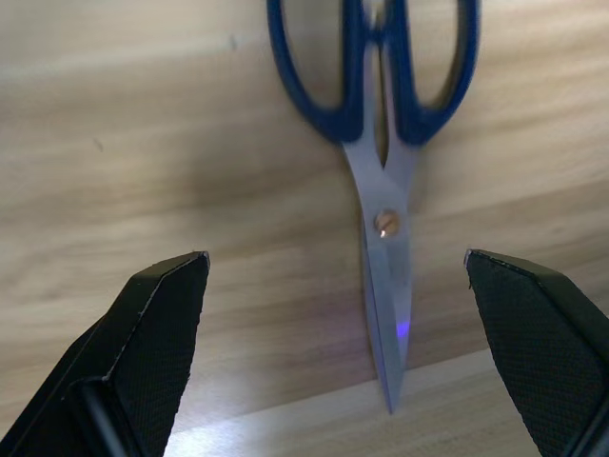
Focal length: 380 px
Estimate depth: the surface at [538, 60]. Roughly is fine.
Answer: Around 15 cm.
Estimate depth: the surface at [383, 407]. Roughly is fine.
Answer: Around 15 cm.
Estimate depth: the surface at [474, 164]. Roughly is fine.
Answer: Around 15 cm.
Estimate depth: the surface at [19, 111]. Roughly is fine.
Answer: Around 13 cm.
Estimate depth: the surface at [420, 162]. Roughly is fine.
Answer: Around 15 cm.
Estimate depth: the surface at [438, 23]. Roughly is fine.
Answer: Around 15 cm.
